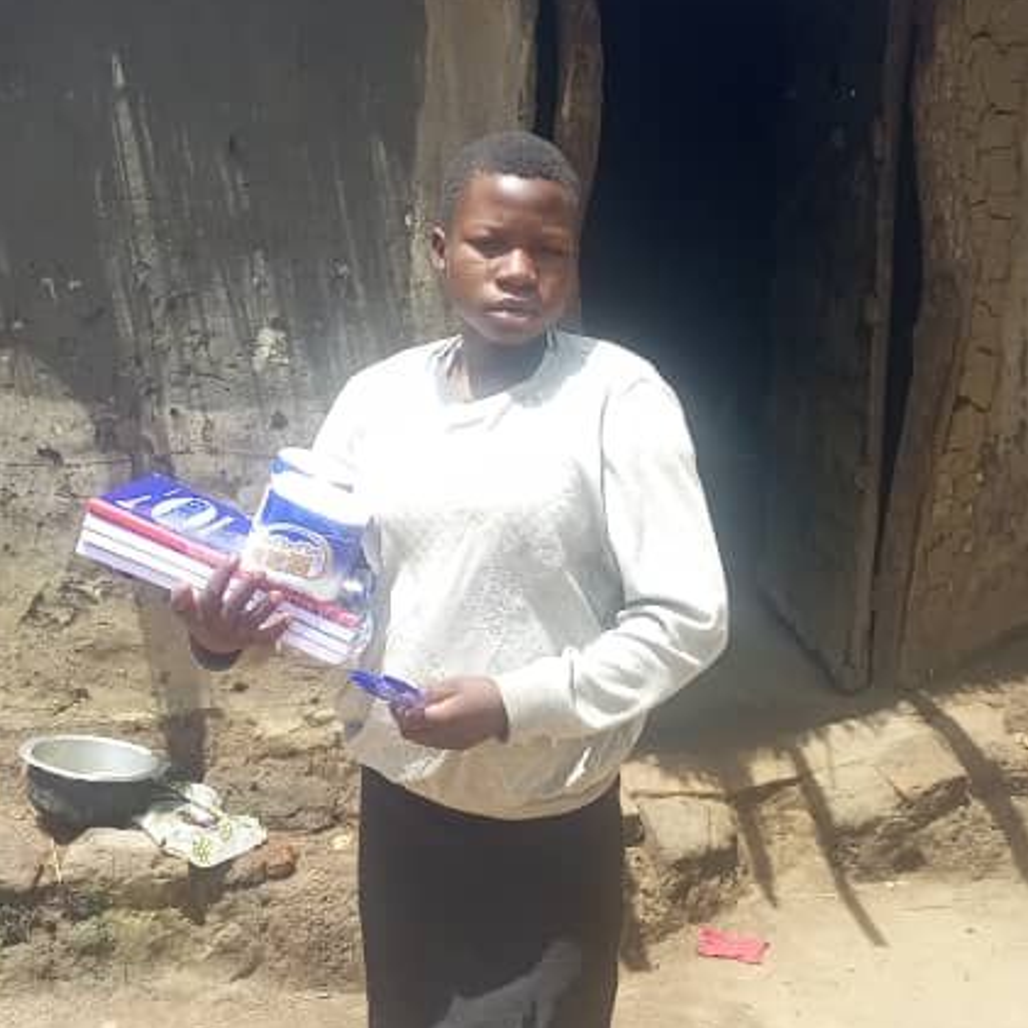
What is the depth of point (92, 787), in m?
3.820
